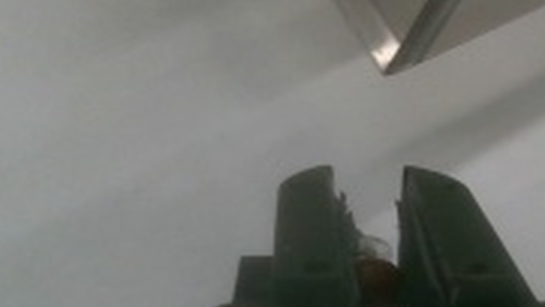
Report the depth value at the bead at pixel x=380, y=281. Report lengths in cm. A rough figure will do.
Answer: 9 centimeters
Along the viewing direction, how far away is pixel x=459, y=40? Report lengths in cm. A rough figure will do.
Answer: 13 centimeters
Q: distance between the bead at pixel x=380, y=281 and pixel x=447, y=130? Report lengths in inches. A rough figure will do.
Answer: 3 inches
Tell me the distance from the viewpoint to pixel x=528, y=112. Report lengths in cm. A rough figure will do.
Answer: 17 centimeters
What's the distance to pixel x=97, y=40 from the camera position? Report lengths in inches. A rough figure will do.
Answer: 6 inches
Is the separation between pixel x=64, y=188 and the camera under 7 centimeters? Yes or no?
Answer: No
